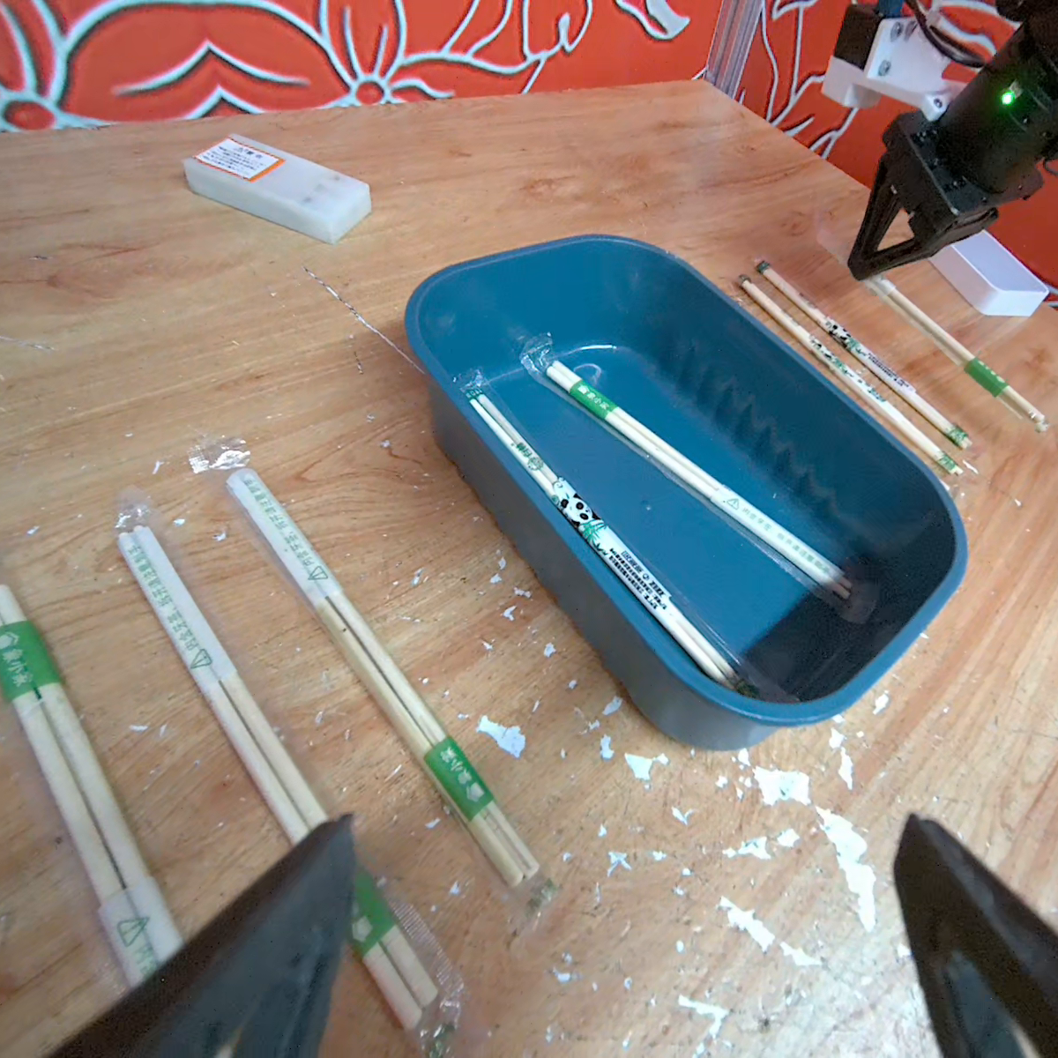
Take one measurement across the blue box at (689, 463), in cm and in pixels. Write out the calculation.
Actual size ≈ 24.4 cm
Edges: (526, 248), (864, 695)
Apparent size = √((864 − 526)² + (695 − 248)²) = 560 px
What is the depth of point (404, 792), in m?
0.204
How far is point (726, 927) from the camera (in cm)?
20.3
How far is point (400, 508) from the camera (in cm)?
27.1
